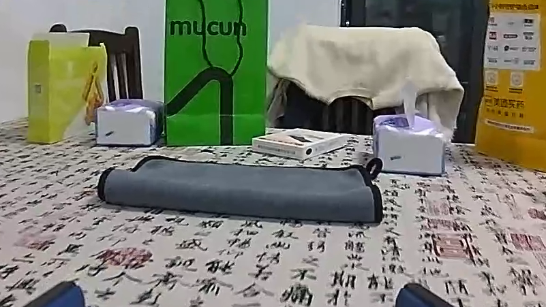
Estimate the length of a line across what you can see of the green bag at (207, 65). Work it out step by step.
Real span ≈ 16.9 cm
Endpoints: (164, 65), (267, 66)
Span in pixels = sqrt((267 - 164)^2 + (66 - 65)^2) = 103 px
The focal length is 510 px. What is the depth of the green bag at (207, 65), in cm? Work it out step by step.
Distance from the camera = focal length * real span / span in pixels = 510 * 16.9 / 103 = 83.7 cm
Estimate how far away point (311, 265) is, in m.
0.390
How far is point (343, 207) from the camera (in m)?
0.480
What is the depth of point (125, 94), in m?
1.540
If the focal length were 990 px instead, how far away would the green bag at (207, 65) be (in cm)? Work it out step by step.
Distance from the camera = focal length * real span / span in pixels = 990 * 16.9 / 103 = 162.4 cm
